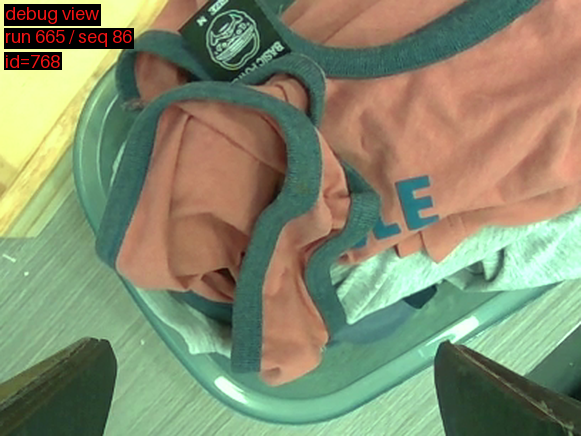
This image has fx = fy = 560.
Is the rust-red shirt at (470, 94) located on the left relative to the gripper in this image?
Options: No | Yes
No
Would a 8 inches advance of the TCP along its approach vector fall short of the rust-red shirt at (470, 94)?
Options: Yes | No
No
